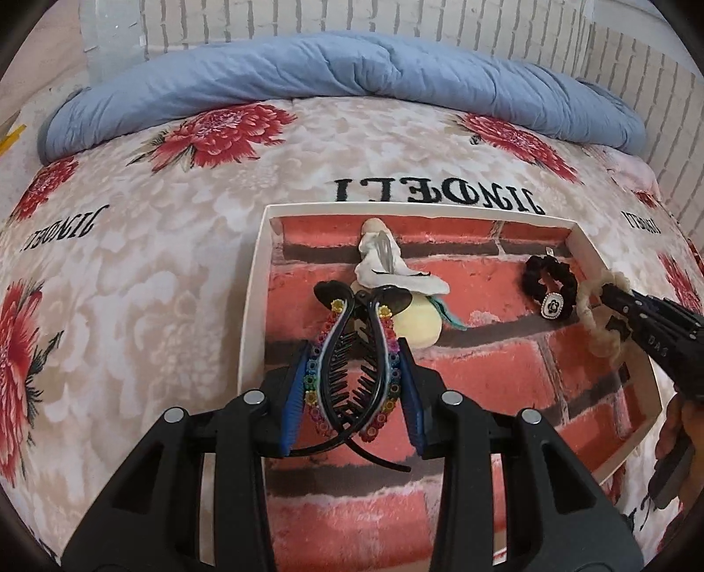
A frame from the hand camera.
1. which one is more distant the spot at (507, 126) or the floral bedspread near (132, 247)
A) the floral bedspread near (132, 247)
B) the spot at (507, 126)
B
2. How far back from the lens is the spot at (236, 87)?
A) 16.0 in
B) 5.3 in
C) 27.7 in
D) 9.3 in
A
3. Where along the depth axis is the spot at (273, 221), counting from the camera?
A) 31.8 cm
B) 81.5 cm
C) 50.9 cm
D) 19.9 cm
D
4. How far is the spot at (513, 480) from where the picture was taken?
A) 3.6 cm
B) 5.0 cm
B
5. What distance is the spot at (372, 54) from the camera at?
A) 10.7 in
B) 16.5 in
B
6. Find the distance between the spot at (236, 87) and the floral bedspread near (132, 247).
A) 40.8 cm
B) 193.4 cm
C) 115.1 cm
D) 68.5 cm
A
